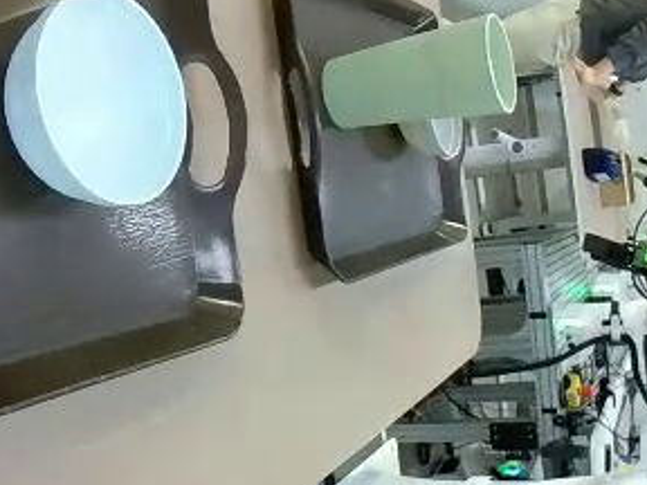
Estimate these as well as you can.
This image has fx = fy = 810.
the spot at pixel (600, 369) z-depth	96.3 inches
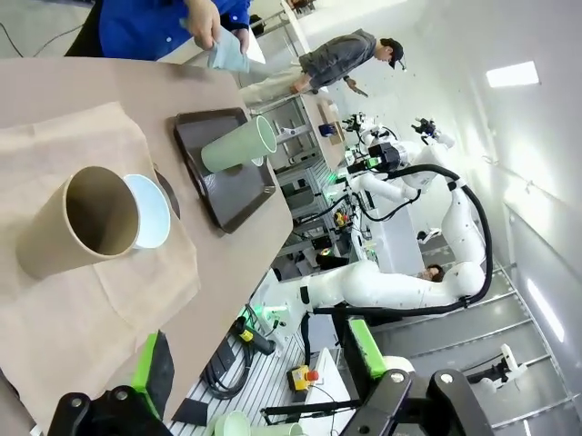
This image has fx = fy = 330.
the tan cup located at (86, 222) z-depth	12.7 inches
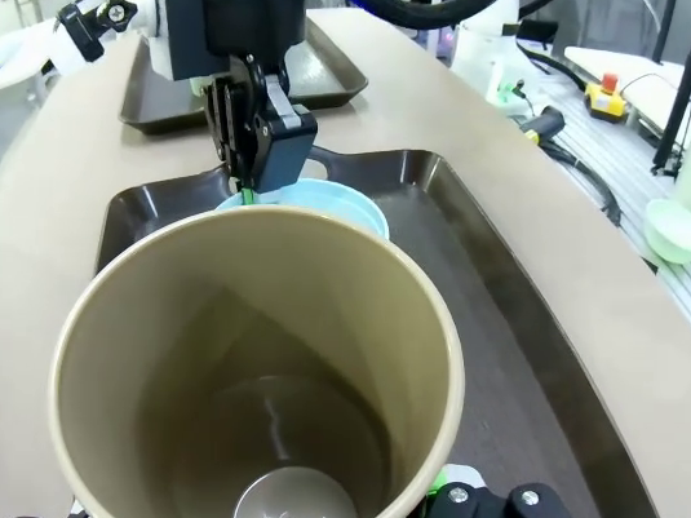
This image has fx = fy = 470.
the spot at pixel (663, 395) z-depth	10.6 inches
